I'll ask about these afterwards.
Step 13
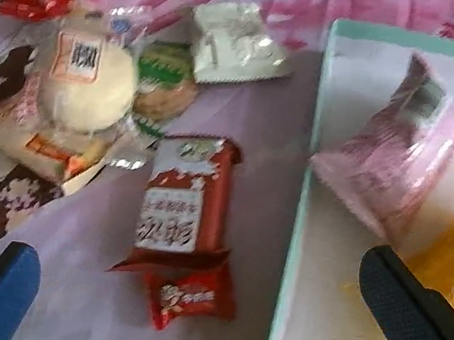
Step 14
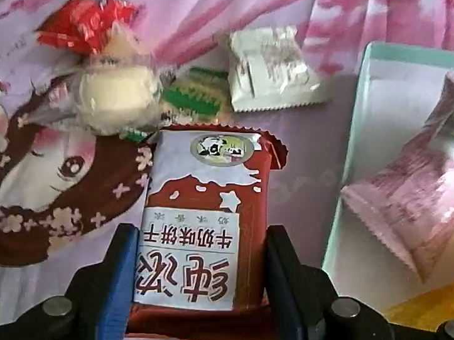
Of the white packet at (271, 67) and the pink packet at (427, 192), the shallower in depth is the pink packet.
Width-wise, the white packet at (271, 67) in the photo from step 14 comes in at 2.1 inches.
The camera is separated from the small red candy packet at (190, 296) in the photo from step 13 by 6.6 inches.
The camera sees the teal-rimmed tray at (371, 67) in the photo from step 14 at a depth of 9.4 inches.
